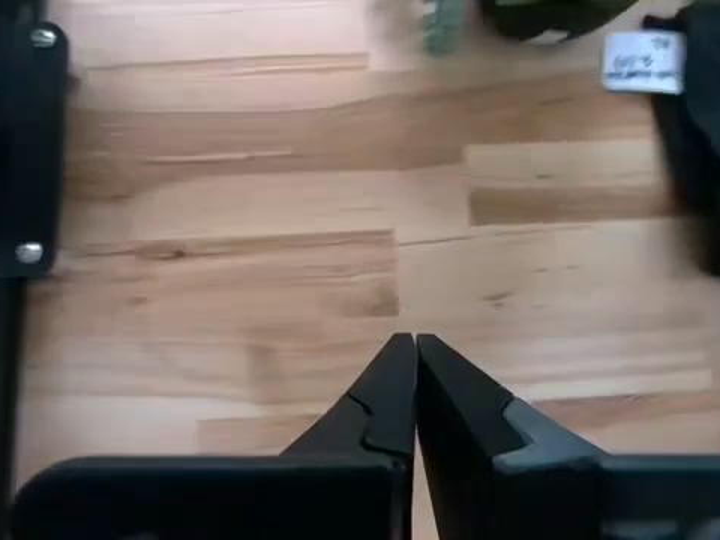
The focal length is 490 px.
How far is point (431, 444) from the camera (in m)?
0.087
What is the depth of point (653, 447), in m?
0.243
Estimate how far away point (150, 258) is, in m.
0.260
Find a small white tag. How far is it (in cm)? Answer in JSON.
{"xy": [642, 60], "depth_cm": 26.5}
